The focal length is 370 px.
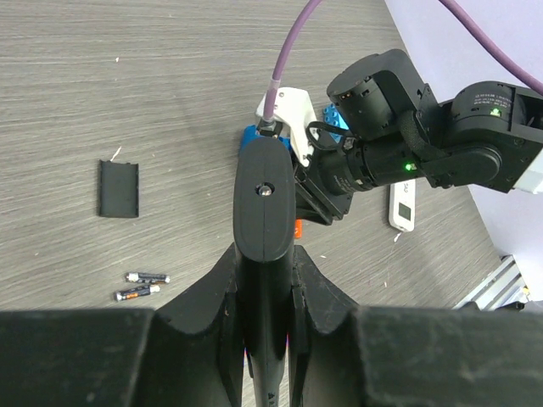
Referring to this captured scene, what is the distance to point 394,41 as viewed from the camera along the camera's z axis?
31.19 inches

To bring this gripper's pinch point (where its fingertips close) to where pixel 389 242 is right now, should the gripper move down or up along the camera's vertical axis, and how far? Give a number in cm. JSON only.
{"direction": "down", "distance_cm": 4.4}

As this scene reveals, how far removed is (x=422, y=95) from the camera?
0.309 m

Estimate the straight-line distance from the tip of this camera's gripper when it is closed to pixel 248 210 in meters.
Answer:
0.065

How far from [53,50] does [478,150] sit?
1.415 feet

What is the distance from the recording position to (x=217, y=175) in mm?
462

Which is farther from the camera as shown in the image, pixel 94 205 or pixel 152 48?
pixel 152 48

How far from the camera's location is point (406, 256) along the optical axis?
23.94 inches

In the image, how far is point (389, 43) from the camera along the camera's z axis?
0.777 metres

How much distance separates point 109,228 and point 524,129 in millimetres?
379

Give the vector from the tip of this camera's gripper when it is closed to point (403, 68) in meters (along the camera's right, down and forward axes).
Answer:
(0.109, -0.128, 0.145)

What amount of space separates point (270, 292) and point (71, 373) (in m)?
0.058

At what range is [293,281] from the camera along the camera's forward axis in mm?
97

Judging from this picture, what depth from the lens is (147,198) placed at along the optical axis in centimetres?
40.6

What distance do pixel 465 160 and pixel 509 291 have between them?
60.7 centimetres

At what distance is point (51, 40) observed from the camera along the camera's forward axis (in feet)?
1.309

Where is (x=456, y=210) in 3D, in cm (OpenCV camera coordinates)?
(36.8, 1.4, 72.7)

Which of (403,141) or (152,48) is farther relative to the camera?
(152,48)

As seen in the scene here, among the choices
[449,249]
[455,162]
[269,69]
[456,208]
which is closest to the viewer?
[455,162]

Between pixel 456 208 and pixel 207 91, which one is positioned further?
pixel 456 208

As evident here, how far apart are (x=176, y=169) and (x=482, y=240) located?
0.640 metres

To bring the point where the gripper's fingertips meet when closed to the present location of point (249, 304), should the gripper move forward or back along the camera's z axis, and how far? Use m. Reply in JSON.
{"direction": "back", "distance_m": 0.059}

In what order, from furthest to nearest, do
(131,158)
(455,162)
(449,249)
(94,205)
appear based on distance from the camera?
(449,249) → (131,158) → (94,205) → (455,162)

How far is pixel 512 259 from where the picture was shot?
77.9 cm

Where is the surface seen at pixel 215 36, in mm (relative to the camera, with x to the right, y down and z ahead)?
(-81, -241, 526)

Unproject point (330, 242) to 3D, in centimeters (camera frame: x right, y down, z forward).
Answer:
(8.5, 5.6, 52.9)
